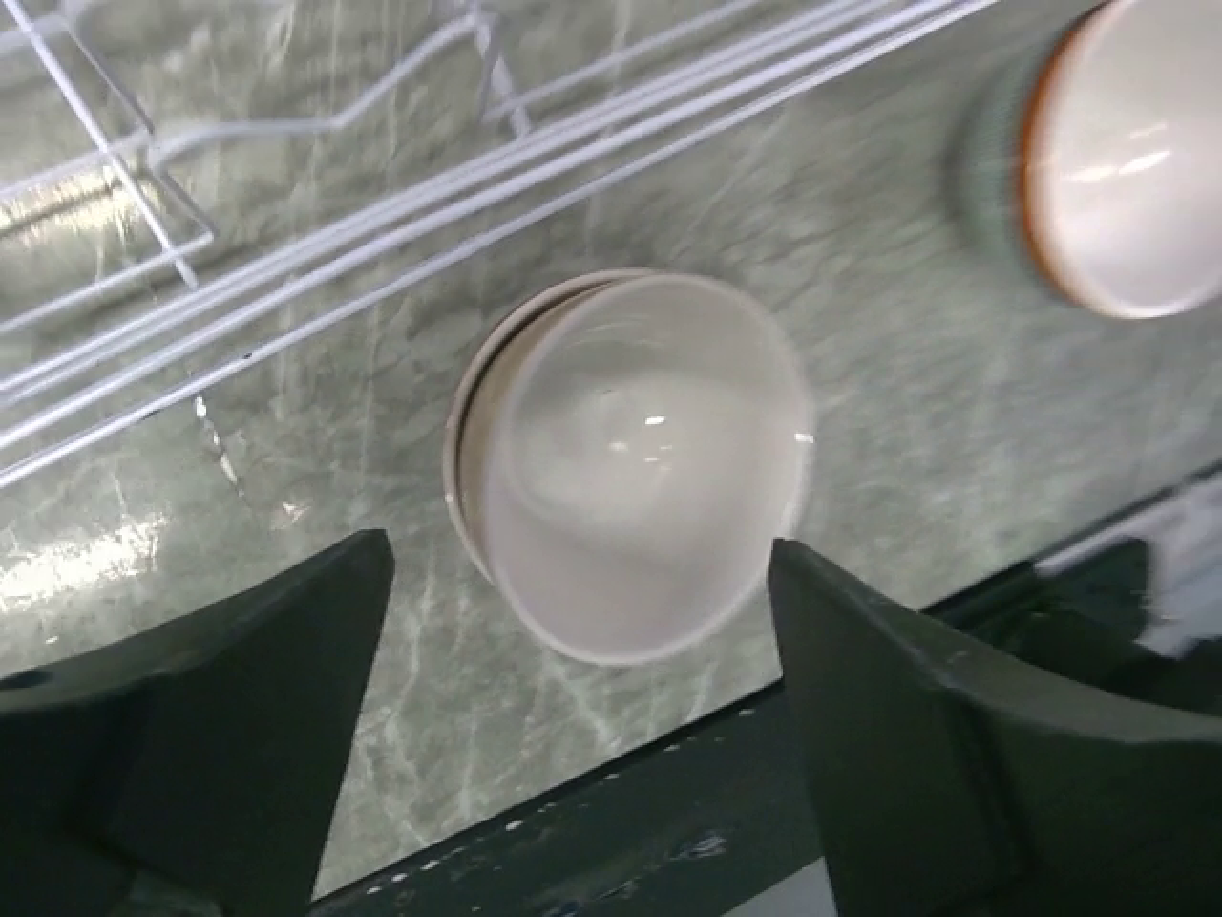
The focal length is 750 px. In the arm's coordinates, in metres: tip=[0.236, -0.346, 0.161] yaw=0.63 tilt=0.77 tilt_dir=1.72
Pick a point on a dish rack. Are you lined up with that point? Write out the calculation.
Dish rack: at (134, 335)
Going straight down, the gripper lands at: (438, 433)
Error right in the image: about -0.095 m
Error up in the image: about 0.038 m
Image right, in the arm's axes = (cos(yaw), sin(yaw)) = (cos(0.63), sin(0.63)) = (0.808, 0.589)
Image up, in the arm's axes = (-sin(yaw), cos(yaw)) = (-0.589, 0.808)
Move = error right * image right + error up * image up = -0.095 * (0.808, 0.589) + 0.038 * (-0.589, 0.808) = (-0.099, -0.025) m
New position = tip + move = (0.236, -0.346) + (-0.099, -0.025) = (0.137, -0.371) m
Length of the move = sqrt((-0.099)^2 + (-0.025)^2) = 0.102 m
Lined up (within 0.02 m)? 0.102 >= 0.02, so no
